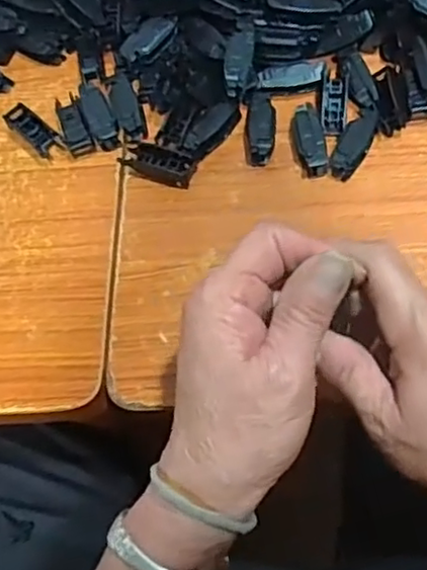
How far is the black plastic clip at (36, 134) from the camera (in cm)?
43.8
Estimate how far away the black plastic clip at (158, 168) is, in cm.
42.4
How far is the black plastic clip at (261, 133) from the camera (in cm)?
43.3
